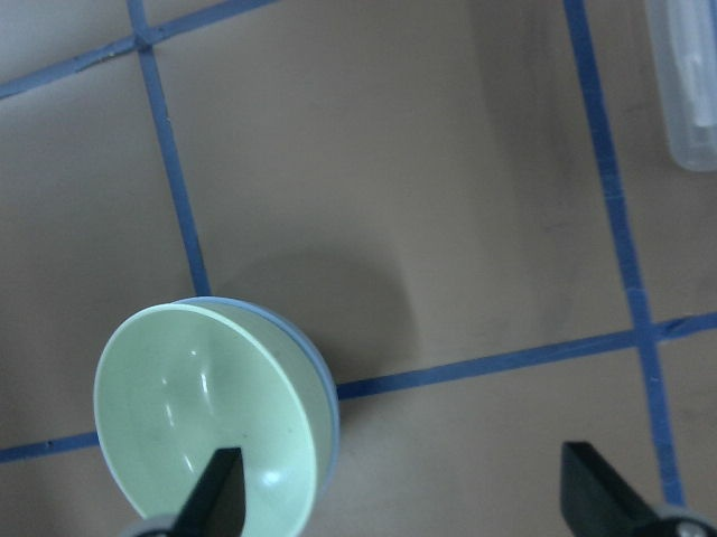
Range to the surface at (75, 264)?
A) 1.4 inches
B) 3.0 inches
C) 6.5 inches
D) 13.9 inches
D
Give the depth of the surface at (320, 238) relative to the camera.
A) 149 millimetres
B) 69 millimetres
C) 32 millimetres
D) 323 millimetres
D
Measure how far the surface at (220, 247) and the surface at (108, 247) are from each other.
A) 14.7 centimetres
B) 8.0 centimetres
B
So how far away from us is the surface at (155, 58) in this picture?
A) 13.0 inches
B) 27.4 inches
A
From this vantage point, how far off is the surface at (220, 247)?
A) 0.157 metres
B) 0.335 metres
B
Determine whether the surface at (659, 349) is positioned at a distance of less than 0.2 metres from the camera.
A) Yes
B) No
B
